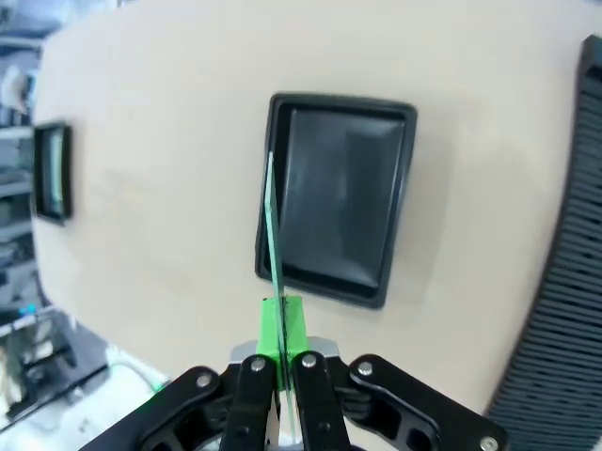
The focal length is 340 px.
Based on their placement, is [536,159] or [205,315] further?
[205,315]

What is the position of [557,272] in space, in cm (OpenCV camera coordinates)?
(23.3, 3.5, 24.9)

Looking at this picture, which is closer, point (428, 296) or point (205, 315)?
point (428, 296)

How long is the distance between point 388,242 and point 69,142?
0.54m

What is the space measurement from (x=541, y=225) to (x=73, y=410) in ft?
3.02

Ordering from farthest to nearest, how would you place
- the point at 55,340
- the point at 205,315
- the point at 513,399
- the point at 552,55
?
1. the point at 55,340
2. the point at 205,315
3. the point at 513,399
4. the point at 552,55

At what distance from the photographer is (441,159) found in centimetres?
29.2

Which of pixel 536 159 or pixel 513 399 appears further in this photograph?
pixel 513 399

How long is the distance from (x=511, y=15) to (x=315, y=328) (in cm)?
39.3

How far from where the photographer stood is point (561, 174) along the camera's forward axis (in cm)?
24.8

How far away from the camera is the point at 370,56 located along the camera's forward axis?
29.6 cm

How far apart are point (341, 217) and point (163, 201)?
0.24 meters

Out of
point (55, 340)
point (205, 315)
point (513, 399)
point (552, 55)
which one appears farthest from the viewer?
point (55, 340)

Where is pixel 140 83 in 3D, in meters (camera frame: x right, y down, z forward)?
(-0.225, -0.210, 0.407)

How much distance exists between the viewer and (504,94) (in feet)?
0.84

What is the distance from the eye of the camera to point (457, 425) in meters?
0.07

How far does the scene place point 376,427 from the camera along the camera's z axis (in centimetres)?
9.7

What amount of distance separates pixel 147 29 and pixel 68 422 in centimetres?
79.7

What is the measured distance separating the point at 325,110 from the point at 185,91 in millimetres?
188

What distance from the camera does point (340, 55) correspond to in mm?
306

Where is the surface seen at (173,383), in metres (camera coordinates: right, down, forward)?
(-0.040, 0.046, 0.094)

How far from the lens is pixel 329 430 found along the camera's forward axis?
76mm

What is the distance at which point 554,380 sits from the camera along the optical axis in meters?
0.26
